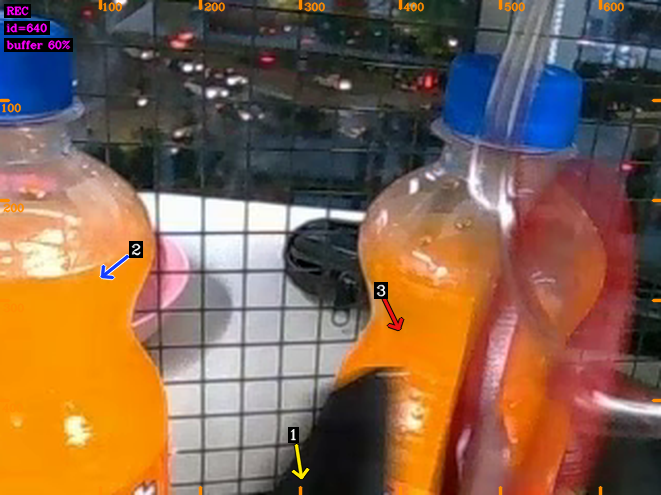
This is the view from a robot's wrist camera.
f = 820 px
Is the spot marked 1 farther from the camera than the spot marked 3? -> No
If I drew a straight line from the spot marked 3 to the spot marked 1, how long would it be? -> Taking depth into account, the spot marked 3 and the spot marked 1 are 13.3 cm apart.
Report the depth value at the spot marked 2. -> The image puts the spot marked 2 at a depth of 18.0 cm.
